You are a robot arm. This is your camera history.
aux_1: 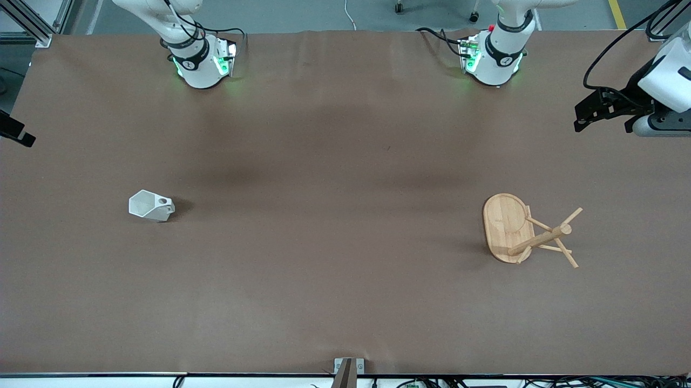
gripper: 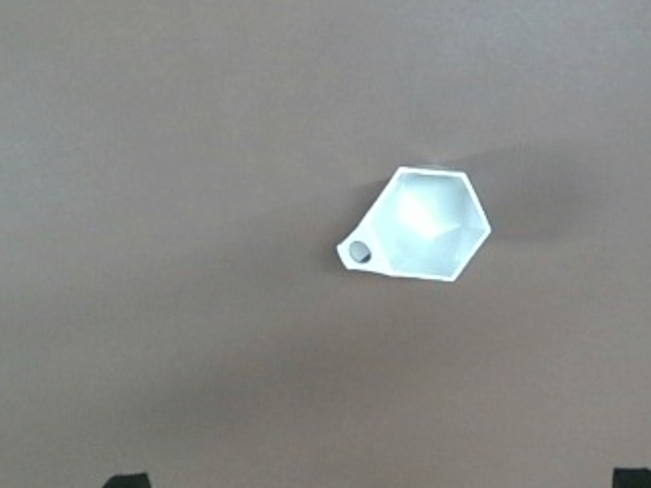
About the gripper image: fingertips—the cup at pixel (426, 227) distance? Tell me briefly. About 448mm.
